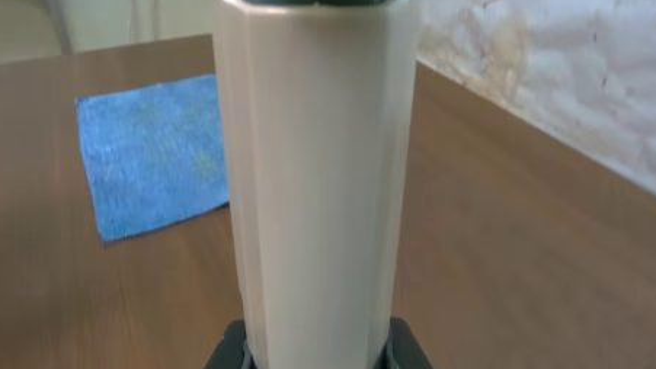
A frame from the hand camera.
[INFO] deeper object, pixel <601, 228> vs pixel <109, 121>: pixel <109, 121>
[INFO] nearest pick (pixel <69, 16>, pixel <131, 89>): pixel <131, 89>
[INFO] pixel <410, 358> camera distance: 7.7cm
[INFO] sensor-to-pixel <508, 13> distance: 58.0cm
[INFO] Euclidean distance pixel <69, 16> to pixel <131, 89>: 84.4cm
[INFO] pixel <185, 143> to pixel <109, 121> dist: 11.5cm
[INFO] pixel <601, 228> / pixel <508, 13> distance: 29.1cm
